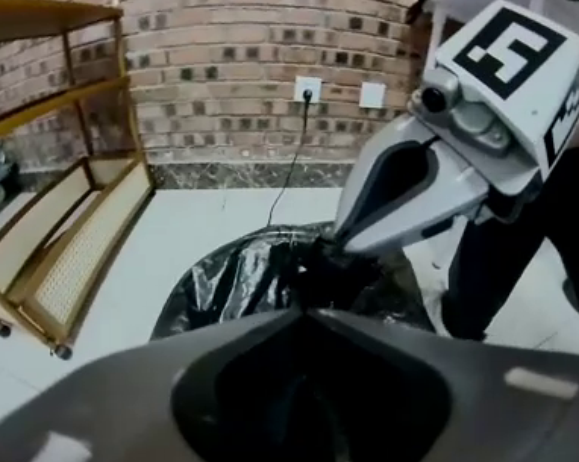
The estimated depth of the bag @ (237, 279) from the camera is 0.265 m.
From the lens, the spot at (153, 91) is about 0.645 m away.
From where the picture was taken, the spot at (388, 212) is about 0.142 m away.
